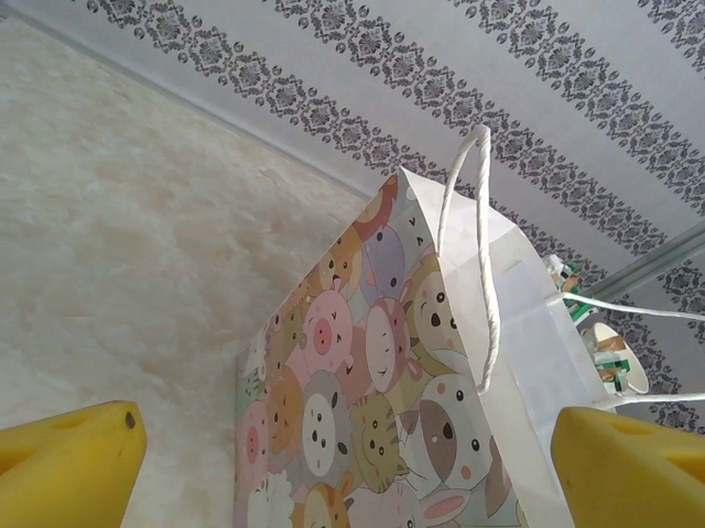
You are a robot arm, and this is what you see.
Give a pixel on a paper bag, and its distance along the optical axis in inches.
441,363, 7.9 in
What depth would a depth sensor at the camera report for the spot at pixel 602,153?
28.9 in
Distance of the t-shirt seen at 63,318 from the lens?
T-shirt not visible
